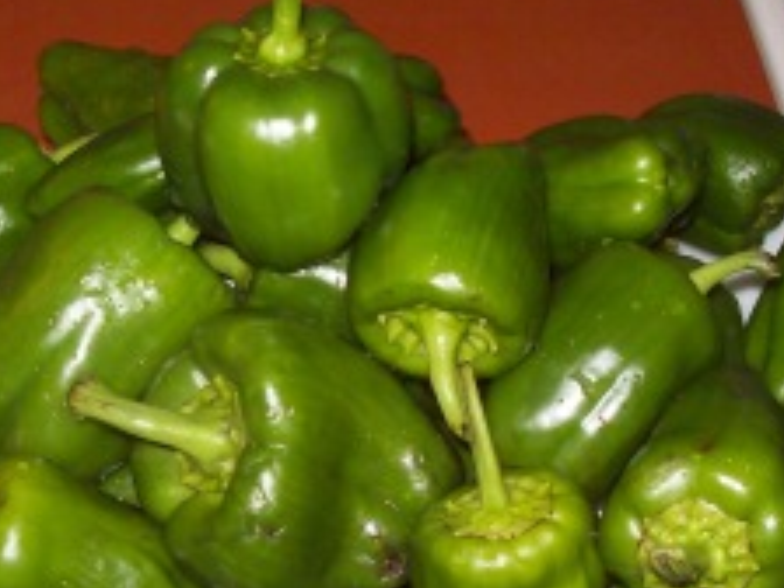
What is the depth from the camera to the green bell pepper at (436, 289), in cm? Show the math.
Opposite edges: (459, 146), (461, 438)
Physical span parallel to the image plane ≈ 10.2 cm
Apparent span = √((461 - 459)² + (438 - 146)²) = 292 px
Focal length ≈ 1450 px
Depth = focal length × physical span / apparent span = 1450 × 10.2 / 292 = 50.7 cm
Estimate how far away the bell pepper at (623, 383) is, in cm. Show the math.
Opposite edges: (758, 252), (591, 500)
Physical span parallel to the image plane ≈ 10.4 cm
Apparent span = √((758 - 591)² + (500 - 252)²) = 299 px
Depth = focal length × physical span / apparent span = 1450 × 10.4 / 299 = 50.4 cm
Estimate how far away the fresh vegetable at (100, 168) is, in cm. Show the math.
Opposite edges: (29, 199), (170, 199)
Physical span parallel to the image plane ≈ 5.6 cm
Apparent span = 170 - 29 = 141 px
Depth = focal length × physical span / apparent span = 1450 × 5.6 / 141 = 57.6 cm
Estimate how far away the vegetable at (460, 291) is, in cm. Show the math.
Opposite edges: (462, 146), (462, 438)
Physical span parallel to the image plane ≈ 10.2 cm
Apparent span = 438 - 146 = 292 px
Depth = focal length × physical span / apparent span = 1450 × 10.2 / 292 = 50.7 cm
